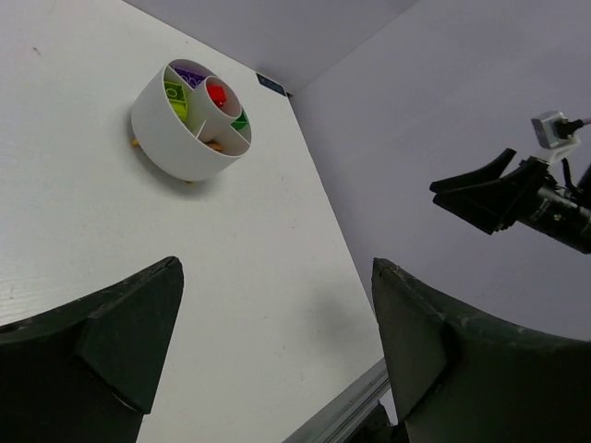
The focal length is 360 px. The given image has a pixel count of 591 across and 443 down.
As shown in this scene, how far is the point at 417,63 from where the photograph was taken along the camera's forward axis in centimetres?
80.2

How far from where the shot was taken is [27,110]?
0.381 m

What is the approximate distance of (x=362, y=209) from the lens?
2.868 feet

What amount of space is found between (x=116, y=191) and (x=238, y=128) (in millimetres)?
191

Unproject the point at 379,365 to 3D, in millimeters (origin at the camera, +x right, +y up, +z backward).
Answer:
(181, -281, -723)

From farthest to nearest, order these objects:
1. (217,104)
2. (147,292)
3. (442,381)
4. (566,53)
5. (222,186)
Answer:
(566,53), (222,186), (217,104), (147,292), (442,381)

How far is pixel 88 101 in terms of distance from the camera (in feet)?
1.463

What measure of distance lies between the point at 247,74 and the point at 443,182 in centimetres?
51.0

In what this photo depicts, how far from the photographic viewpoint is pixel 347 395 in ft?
1.980

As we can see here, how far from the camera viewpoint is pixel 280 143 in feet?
2.599

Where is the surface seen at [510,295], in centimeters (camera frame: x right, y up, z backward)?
(43.1, -13.7, -69.8)

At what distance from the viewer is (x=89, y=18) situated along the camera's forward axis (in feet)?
1.657

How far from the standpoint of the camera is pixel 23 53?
40.5cm

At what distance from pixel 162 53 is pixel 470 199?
1.730 ft

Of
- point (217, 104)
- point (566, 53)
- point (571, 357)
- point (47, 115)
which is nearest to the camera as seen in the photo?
point (571, 357)

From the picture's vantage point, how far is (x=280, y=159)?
76.4cm

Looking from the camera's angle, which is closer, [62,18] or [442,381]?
[442,381]

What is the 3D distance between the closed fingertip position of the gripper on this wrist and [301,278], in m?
0.500

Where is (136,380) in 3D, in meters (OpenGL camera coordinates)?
(-0.045, -0.046, -0.107)

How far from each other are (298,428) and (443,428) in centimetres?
47.3

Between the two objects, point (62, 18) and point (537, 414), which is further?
point (62, 18)

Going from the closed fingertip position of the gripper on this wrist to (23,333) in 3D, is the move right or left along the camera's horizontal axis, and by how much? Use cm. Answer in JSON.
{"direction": "left", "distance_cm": 4.7}

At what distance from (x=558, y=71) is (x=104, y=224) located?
0.796 m

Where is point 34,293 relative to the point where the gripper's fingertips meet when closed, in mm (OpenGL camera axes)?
(-220, -44, -169)

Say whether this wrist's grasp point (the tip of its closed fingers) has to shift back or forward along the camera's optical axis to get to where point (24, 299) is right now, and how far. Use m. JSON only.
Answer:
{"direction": "forward", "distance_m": 0.162}

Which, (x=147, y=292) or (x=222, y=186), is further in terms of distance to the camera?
(x=222, y=186)

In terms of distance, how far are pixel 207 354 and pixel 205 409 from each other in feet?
0.193
